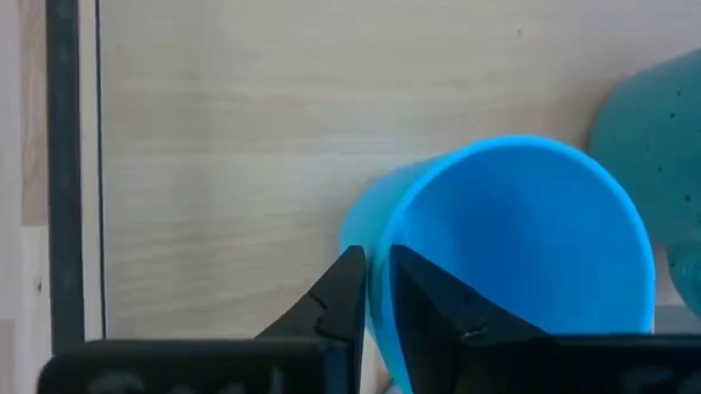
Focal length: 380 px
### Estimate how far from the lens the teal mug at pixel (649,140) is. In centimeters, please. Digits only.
17.3

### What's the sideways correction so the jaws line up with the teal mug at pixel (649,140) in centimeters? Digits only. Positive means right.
13.3

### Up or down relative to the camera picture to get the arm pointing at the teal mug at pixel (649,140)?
up

